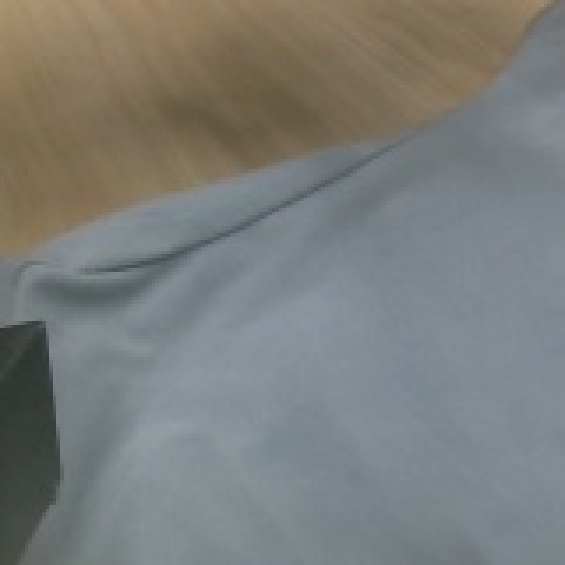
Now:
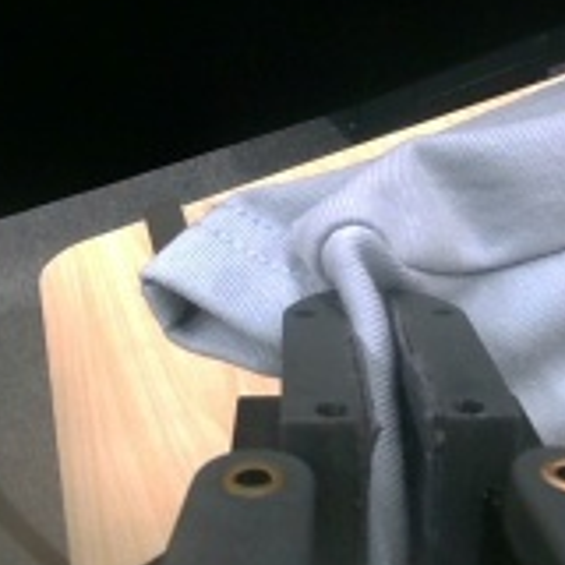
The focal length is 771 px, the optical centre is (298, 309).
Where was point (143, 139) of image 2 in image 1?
out of view
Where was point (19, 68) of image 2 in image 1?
out of view
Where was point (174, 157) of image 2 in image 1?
out of view
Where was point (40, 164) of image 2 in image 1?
out of view
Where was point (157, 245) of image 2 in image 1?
out of view
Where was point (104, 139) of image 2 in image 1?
out of view
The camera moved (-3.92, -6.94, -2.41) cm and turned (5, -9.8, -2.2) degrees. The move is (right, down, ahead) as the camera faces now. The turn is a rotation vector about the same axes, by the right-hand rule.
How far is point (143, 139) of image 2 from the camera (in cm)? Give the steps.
Match in image 1: out of view, so can't triangulate
Depth ~ 138.4 cm
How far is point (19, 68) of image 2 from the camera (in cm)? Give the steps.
Match in image 1: out of view, so can't triangulate
Depth ~ 125.5 cm
